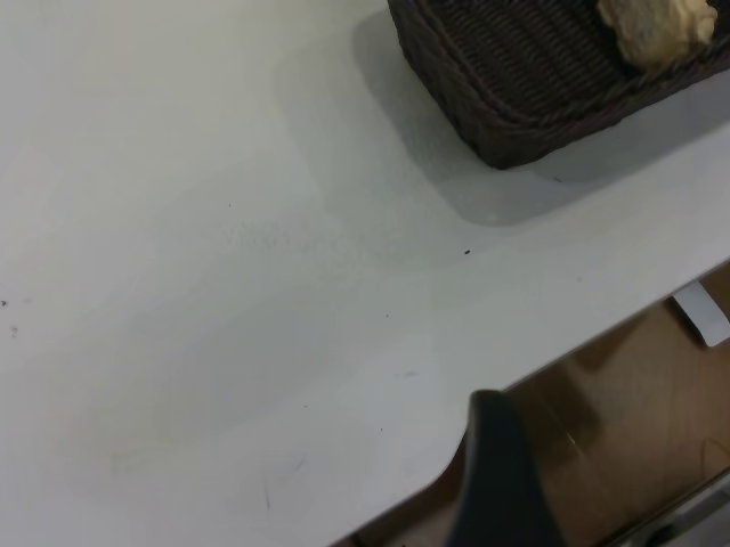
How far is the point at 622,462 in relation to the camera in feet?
3.879

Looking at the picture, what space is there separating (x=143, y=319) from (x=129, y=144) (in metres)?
0.130

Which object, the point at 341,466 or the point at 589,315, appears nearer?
the point at 341,466

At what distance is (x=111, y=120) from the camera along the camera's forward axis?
488 millimetres

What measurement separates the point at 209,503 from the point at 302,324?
0.378ft

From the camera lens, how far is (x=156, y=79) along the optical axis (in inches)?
19.74

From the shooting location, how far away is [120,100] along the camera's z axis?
494 mm

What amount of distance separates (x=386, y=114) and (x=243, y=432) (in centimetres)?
23.7

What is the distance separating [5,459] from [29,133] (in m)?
0.221

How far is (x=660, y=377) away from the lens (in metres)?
1.238

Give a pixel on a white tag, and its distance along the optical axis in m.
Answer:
(703, 313), 1.256 m

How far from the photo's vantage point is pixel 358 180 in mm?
470

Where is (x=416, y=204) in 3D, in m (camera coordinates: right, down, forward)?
(0.029, -0.052, 0.463)

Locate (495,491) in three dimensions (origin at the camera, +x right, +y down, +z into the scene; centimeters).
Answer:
(1.6, 2.8, 9.3)

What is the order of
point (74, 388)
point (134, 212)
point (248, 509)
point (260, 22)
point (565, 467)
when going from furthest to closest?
point (565, 467)
point (260, 22)
point (134, 212)
point (74, 388)
point (248, 509)

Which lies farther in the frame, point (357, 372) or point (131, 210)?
point (131, 210)

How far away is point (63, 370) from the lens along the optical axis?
0.421 meters

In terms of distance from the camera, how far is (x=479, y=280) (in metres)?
0.442
